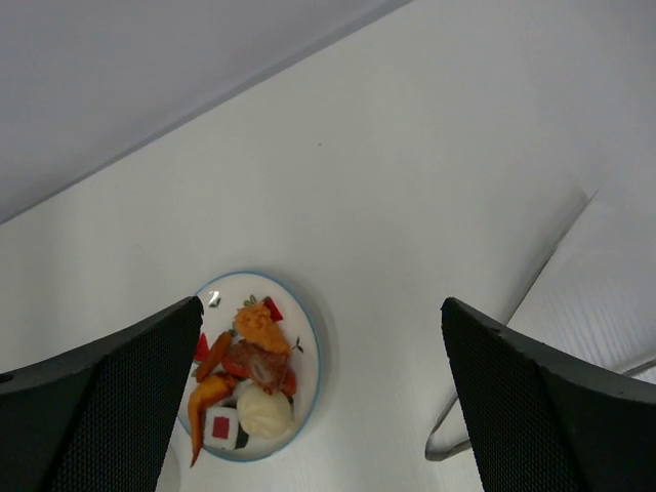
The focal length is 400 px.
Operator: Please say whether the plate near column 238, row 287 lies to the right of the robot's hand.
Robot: No
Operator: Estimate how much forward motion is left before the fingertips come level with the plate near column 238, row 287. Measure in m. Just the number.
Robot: 0.193
